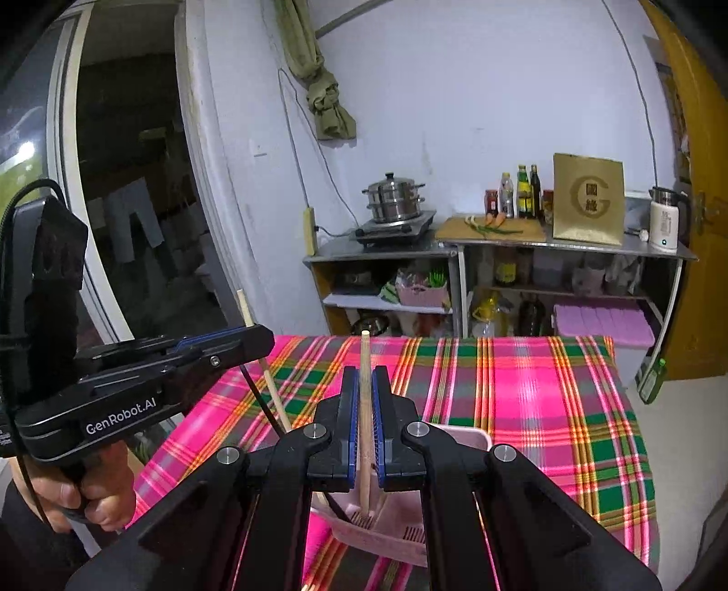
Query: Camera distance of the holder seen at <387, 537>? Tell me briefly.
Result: That's 15.4 cm.
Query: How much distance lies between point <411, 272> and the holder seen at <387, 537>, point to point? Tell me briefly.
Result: approx 113.3 cm
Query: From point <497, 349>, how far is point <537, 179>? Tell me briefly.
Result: They're about 105.1 cm apart.
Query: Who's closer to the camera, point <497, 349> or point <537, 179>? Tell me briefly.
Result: Closer: point <497, 349>
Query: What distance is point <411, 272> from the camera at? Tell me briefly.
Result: It's about 122.3 cm away.
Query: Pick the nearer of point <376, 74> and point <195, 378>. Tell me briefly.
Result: It looks like point <195, 378> is nearer.
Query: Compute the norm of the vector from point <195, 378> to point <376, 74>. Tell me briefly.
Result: Just about 166.1 cm.
